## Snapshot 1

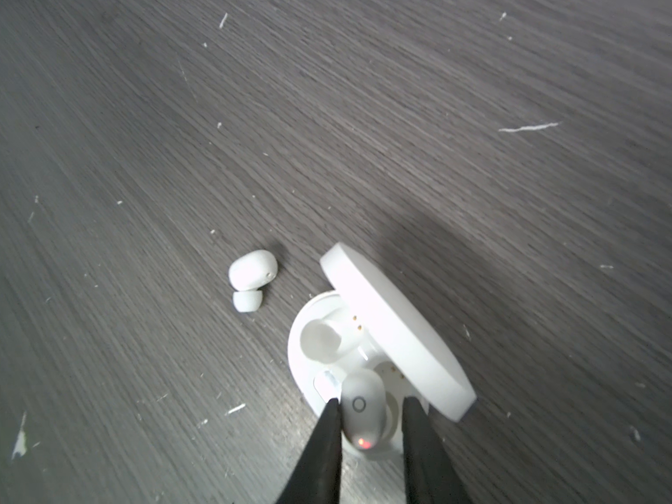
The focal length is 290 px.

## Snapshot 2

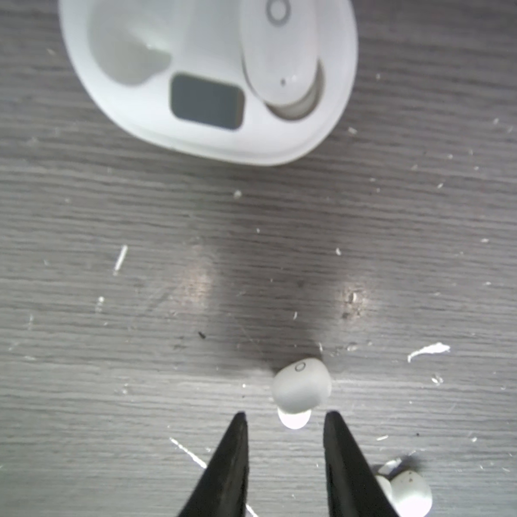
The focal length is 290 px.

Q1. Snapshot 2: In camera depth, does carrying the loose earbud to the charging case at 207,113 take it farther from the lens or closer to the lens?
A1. Closer

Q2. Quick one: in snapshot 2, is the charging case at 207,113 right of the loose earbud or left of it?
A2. Left

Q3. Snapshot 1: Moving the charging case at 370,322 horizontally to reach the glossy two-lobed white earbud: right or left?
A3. Left

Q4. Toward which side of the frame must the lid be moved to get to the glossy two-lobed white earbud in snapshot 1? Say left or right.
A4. Left

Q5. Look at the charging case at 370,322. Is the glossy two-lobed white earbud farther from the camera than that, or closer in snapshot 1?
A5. Farther

